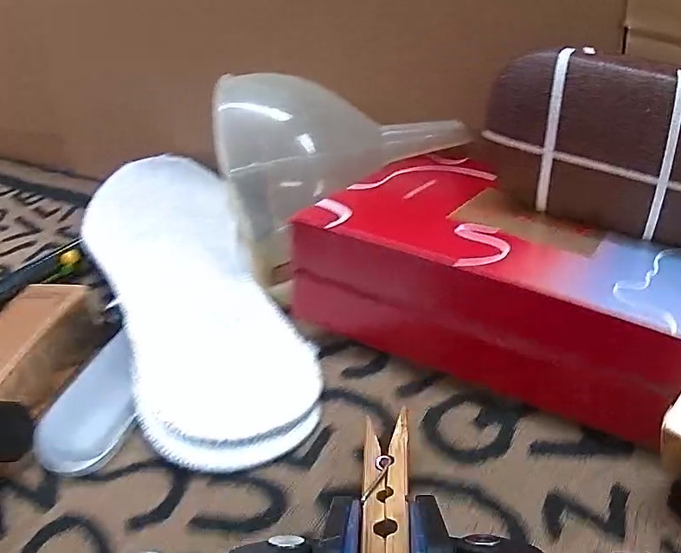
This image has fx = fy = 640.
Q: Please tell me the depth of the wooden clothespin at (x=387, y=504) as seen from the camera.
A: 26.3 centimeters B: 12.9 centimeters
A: B
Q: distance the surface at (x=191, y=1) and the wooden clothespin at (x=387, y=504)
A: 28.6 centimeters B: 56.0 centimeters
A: A
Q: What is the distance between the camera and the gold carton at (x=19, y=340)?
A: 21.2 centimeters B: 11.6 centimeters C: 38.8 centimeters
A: A
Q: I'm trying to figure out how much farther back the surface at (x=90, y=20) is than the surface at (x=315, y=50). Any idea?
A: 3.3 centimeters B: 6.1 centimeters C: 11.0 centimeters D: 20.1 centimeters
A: B
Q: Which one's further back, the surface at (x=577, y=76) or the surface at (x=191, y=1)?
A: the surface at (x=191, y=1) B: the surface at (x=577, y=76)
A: A
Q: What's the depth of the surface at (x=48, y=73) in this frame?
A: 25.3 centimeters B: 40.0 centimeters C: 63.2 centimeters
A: B
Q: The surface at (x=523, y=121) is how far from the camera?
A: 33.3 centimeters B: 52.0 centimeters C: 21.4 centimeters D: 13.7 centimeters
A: C
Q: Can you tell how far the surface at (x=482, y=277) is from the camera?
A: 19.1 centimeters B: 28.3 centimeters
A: A
